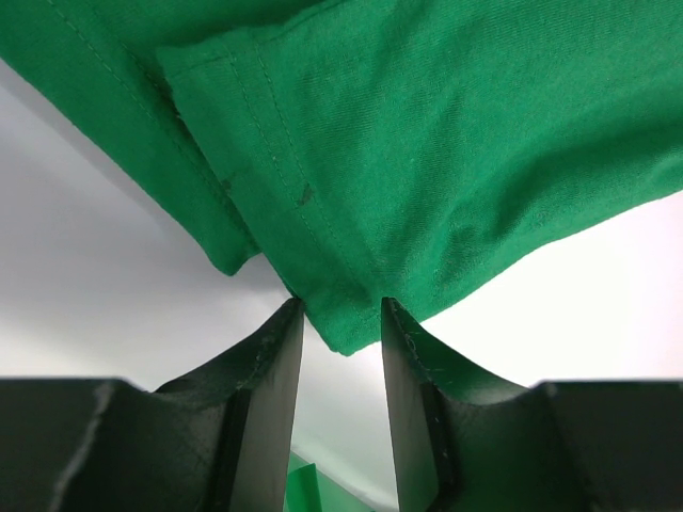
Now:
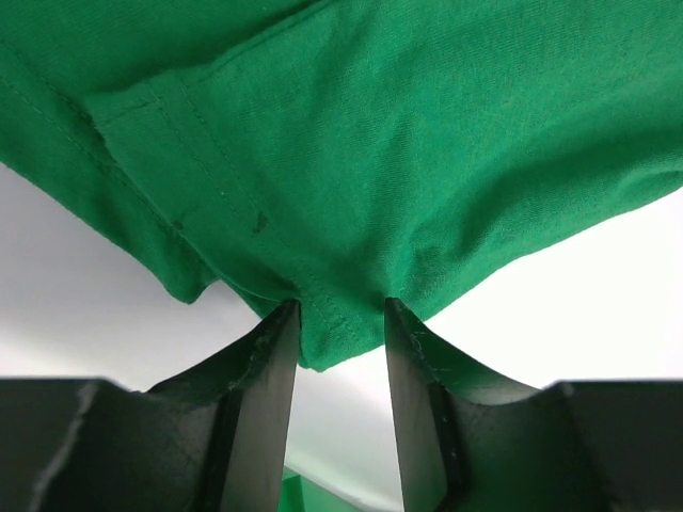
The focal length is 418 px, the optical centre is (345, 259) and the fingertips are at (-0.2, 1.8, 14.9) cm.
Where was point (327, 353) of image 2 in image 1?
[354, 336]
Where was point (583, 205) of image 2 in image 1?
[617, 189]
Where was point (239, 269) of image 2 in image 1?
[280, 242]
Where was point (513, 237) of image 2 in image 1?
[548, 219]
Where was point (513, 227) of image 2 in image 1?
[549, 210]
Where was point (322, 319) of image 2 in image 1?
[349, 301]
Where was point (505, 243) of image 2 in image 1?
[539, 226]
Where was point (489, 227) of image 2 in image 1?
[525, 209]
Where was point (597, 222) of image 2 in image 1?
[628, 207]
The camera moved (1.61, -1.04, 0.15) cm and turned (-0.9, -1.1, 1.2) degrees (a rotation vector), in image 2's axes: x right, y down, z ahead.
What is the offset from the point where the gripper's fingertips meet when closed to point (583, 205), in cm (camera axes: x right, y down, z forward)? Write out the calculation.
Same point in image 1: (617, 189)
Lens distortion: small
Corrected for the turn = (617, 189) rotated by (0.9, 1.1, -1.2) degrees = (628, 175)
Disparity in x = 628 - 583 = 45 px
Pixels from centre = 628 - 345 = 283 px
Depth = (focal length · move right - pixels from centre · move ahead) / disparity = (418 · 1.61 - 283 · 0.15) / 45 = (672.98 - 42.45) / 45 = 630.53 / 45 = 14.0 cm
Right of the camera = (x - centre x) · depth / focal length = (583 - 345) · 14.0 / 418 = 8.0 cm
Down from the camera = (y - centre y) · depth / focal length = (205 - 259) · 14.0 / 418 = -1.8 cm
From the fingertips = (right, down, depth) - fingertips = (8.0, -1.8, 14.0) - (-0.2, 1.8, 14.9) = (8.2, -3.6, -0.9) cm
If I closed now, would that point be between the fingertips? no
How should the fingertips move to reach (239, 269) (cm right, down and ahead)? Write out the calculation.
Same point in image 1: (280, 242)
Lens distortion: small
Corrected for the turn = (280, 242) rotated by (0.9, 1.1, -1.2) degrees = (288, 237)
Disparity in x = 288 - 239 = 49 px
Pixels from centre = 288 - 345 = -57 px
Depth = (focal length · move right - pixels from centre · move ahead) / disparity = (418 · 1.61 - (-57) · 0.15) / 49 = (672.98 - (-8.55)) / 49 = 681.53 / 49 = 13.9 cm
Right of the camera = (x - centre x) · depth / focal length = (239 - 345) · 13.9 / 418 = -3.5 cm
Down from the camera = (y - centre y) · depth / focal length = (269 - 259) · 13.9 / 418 = 0.3 cm
From the fingertips = (right, down, depth) - fingertips = (-3.5, 0.3, 13.9) - (-0.2, 1.8, 14.9) = (-3.3, -1.5, -1.0) cm
If I closed now, would that point be between the fingertips? maybe
